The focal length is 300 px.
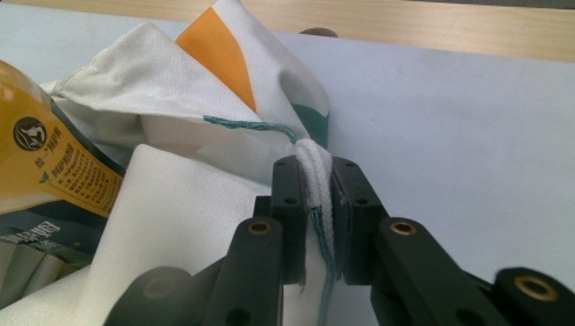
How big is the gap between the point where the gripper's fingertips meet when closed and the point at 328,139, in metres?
0.107

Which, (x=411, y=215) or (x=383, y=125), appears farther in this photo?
(x=383, y=125)

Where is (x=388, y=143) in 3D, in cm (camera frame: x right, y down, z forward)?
(7.1, -1.3, 20.5)

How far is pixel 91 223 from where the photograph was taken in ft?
0.406

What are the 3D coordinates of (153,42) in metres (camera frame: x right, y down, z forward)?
(-0.076, -0.068, 0.167)

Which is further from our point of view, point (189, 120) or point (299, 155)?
point (189, 120)

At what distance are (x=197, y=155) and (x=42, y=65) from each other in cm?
29.2

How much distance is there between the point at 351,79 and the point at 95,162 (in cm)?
18.9

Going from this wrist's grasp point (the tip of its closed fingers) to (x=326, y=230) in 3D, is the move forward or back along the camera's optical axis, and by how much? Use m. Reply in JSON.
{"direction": "back", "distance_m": 0.024}

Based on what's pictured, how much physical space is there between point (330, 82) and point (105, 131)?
0.166 metres

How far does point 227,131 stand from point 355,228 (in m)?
0.089

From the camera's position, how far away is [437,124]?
206 millimetres

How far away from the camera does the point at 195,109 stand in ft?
0.494

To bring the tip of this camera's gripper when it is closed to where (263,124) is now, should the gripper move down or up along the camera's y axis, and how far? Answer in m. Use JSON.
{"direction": "up", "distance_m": 0.024}

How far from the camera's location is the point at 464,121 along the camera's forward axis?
204 millimetres

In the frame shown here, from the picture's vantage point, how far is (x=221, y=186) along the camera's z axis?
119 mm

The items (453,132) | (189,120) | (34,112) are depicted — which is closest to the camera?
(34,112)

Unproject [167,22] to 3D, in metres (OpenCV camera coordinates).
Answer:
(-0.132, -0.155, 0.325)

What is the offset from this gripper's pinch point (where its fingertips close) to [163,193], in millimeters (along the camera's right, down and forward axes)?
(-57, 6, 3)

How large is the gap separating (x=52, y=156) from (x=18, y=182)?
0.013 metres

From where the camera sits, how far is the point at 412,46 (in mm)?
250

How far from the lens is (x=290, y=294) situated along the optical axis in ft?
0.296

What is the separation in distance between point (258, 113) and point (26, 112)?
0.089 metres

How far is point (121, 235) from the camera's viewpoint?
10.5 centimetres

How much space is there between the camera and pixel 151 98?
0.524 ft

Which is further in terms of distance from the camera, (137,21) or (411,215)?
(137,21)

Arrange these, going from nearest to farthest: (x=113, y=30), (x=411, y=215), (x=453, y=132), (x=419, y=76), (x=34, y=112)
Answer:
(x=34, y=112) < (x=411, y=215) < (x=453, y=132) < (x=419, y=76) < (x=113, y=30)
